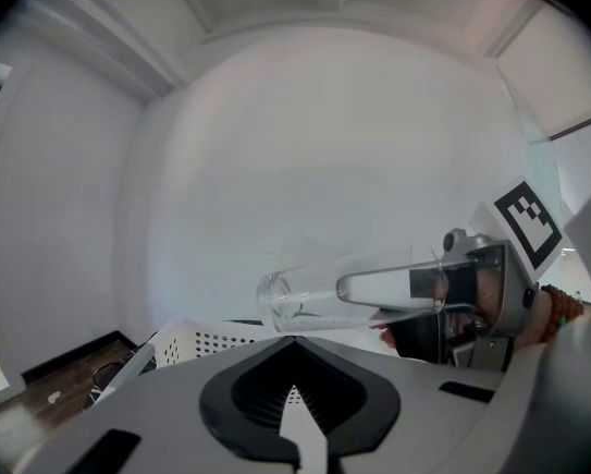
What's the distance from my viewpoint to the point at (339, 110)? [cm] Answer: 63.8 cm
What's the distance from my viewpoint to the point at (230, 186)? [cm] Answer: 70.3 cm
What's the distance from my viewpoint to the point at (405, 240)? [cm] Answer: 59.8 cm
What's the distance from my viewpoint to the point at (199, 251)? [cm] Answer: 72.4 cm
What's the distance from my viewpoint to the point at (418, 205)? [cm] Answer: 59.1 cm
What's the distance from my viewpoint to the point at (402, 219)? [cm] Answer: 60.1 cm
